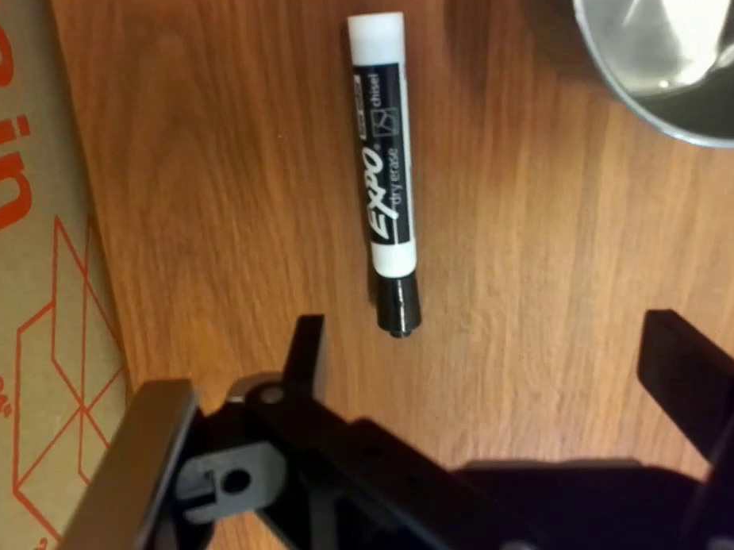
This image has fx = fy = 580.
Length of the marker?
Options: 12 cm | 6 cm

12 cm

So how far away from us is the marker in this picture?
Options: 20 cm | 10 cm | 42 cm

20 cm

